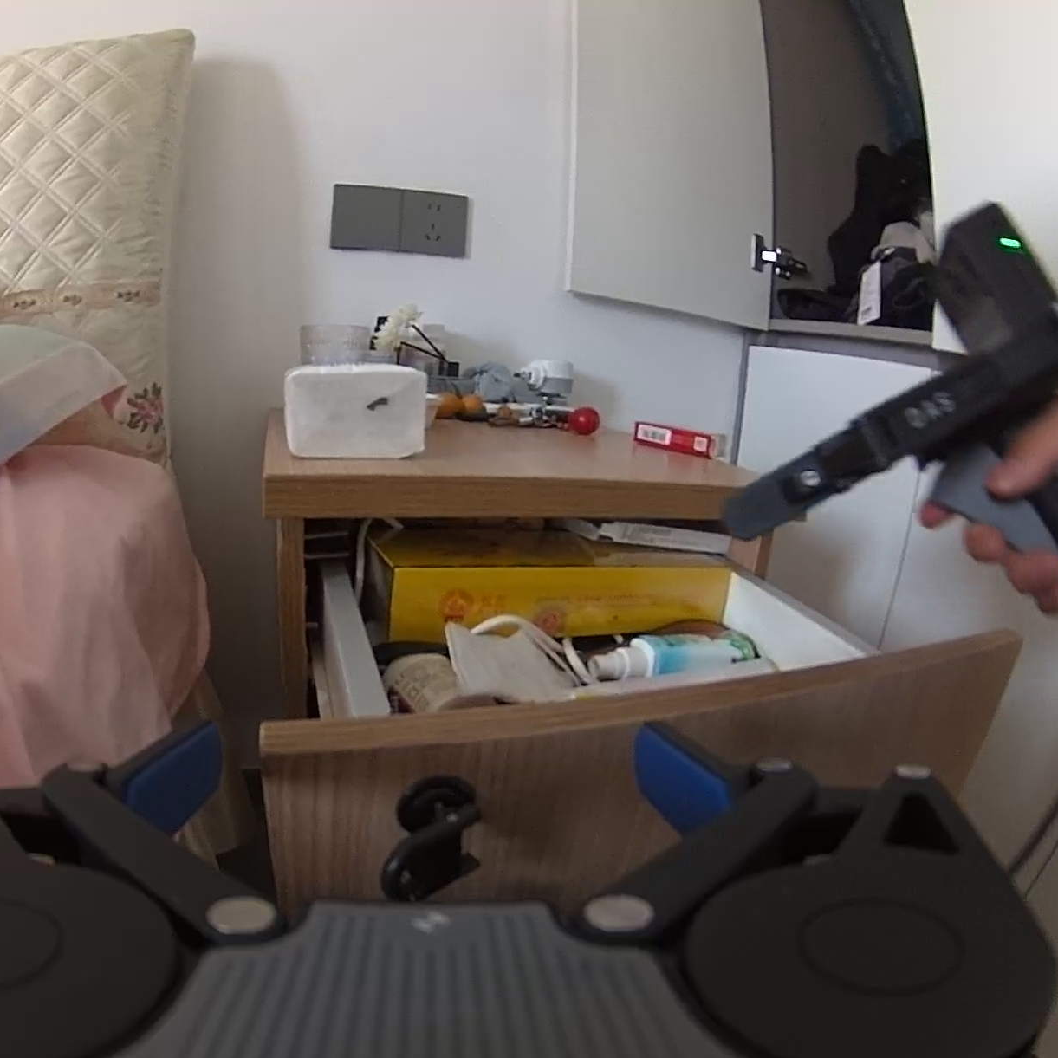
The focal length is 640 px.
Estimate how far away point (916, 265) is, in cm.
64.1
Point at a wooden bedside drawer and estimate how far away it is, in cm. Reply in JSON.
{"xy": [842, 710], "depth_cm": 21.5}
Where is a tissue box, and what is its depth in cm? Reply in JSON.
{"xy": [342, 408], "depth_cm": 39.6}
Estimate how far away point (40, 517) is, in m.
0.33
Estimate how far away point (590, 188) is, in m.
0.74
